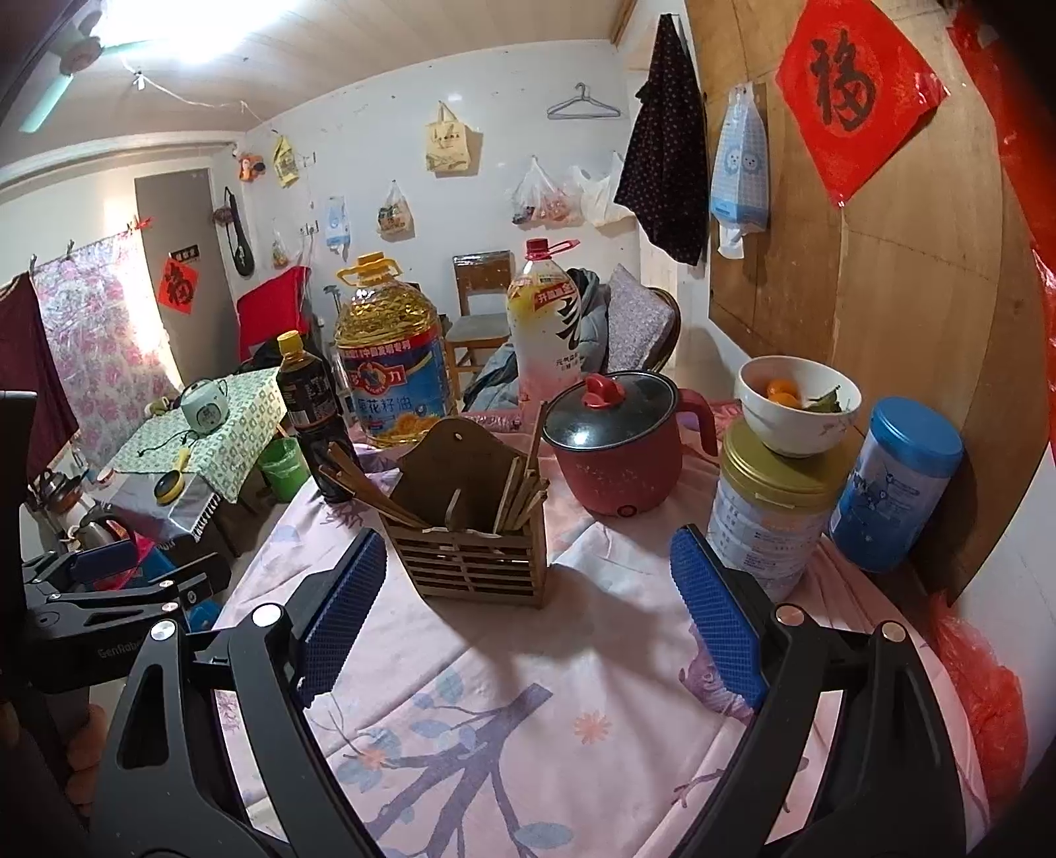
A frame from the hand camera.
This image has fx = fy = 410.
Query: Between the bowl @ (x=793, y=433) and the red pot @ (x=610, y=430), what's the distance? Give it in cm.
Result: Approx. 20.0 cm
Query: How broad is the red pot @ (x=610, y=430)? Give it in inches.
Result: Approx. 7.4 in
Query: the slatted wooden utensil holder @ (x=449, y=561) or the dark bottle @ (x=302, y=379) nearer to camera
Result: The slatted wooden utensil holder
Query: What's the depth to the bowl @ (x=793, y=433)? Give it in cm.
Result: Approx. 26.5 cm
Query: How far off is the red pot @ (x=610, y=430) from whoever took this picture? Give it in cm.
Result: Approx. 42.8 cm
